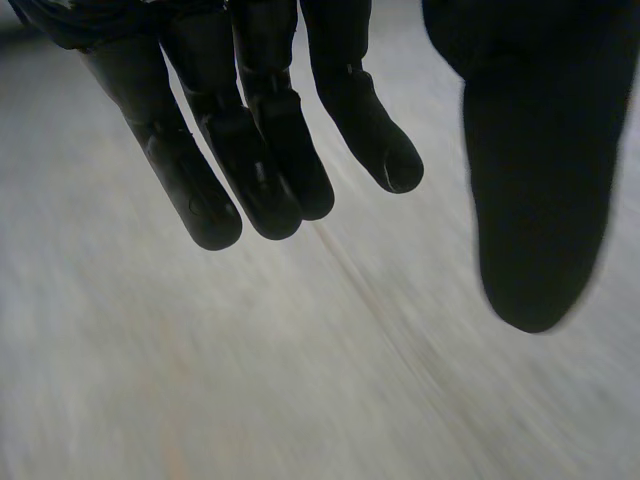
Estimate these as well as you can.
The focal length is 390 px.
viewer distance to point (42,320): 0.621 m
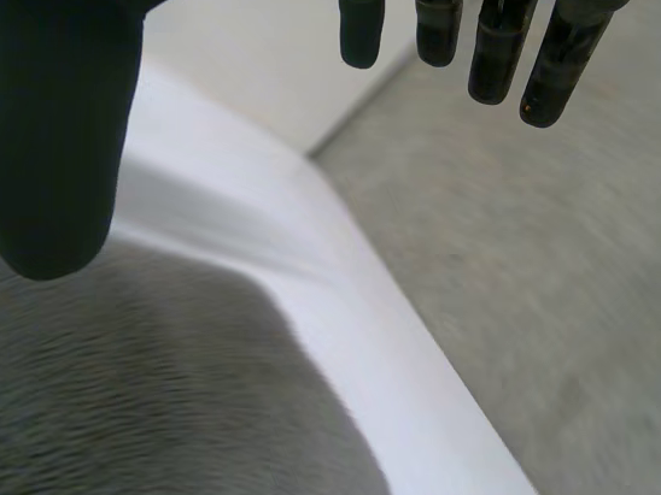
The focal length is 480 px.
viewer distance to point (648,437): 0.525 m
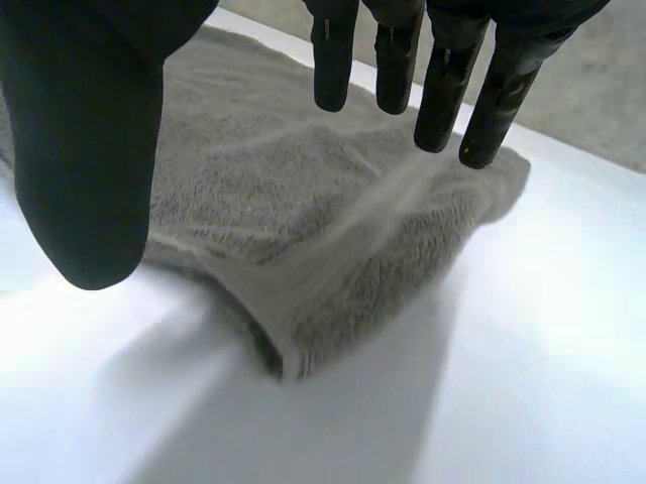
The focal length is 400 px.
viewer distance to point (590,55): 0.561 m
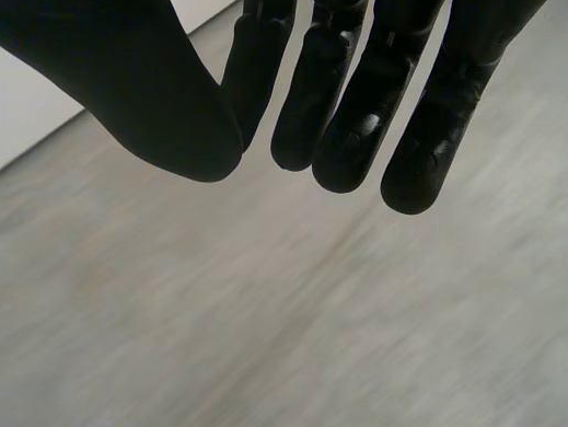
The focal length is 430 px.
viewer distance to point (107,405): 0.558 m
